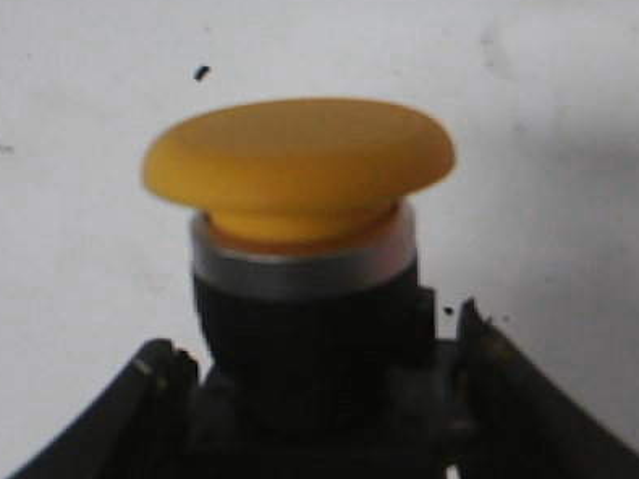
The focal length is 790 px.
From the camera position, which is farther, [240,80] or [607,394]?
[240,80]

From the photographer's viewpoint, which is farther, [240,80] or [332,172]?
[240,80]

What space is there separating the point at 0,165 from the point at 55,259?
0.040 m

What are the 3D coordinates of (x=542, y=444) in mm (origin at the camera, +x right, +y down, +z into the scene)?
(23, 21, 87)

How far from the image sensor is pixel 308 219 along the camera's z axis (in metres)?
0.096

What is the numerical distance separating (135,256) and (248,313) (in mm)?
180

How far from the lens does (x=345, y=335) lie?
100mm

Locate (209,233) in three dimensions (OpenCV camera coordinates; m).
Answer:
(-0.014, -0.001, 0.100)

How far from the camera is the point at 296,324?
99 mm

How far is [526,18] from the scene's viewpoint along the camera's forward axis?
22.3 cm

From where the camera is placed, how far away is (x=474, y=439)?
0.278ft

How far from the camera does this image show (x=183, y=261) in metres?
0.266

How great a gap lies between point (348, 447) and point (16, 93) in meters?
0.224

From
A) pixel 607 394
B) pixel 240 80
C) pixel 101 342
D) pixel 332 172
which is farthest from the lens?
pixel 101 342

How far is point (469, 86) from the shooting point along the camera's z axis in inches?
9.08

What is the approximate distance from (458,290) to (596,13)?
0.286 ft

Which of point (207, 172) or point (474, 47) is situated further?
point (474, 47)

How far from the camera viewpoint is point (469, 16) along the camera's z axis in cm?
22.8

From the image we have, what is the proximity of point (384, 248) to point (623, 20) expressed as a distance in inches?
5.96

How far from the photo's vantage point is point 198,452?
0.274 feet

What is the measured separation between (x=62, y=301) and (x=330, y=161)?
21.1cm

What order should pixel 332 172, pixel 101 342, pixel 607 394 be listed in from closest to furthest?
pixel 332 172 < pixel 607 394 < pixel 101 342

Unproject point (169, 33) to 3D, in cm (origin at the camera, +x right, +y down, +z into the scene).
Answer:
(-5.0, -6.8, 25.8)
